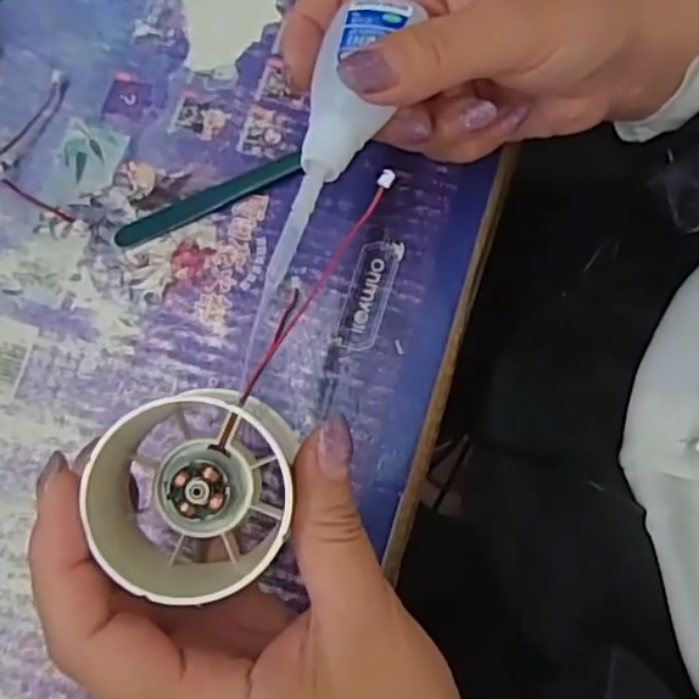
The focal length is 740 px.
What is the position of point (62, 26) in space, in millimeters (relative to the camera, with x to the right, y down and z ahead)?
(-126, -142, 336)

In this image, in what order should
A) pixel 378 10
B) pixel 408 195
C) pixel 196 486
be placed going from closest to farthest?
1. pixel 196 486
2. pixel 378 10
3. pixel 408 195

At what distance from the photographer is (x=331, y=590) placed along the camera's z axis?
190 millimetres

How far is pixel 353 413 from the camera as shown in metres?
0.28

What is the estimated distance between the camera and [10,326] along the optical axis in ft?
0.99

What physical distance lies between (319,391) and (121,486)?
0.10 meters

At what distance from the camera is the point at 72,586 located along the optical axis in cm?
17.3

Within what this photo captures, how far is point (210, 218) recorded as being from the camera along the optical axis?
0.31 m

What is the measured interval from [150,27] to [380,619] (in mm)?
272

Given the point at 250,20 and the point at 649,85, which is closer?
the point at 649,85

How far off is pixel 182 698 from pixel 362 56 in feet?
0.59

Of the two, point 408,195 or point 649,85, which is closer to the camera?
point 649,85

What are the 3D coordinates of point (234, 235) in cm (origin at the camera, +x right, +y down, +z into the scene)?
(-4.7, -4.6, 30.6)

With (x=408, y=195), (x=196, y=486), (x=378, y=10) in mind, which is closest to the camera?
(x=196, y=486)

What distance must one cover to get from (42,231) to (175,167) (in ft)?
0.20

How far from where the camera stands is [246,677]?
0.18 meters

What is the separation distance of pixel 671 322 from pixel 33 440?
0.27 metres

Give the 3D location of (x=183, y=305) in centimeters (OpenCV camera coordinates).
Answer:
(-6.6, -1.7, 29.9)

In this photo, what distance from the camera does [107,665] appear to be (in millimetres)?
171

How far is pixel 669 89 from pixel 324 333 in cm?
15.8

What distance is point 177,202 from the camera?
0.31 metres

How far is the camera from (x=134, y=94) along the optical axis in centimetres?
32.6
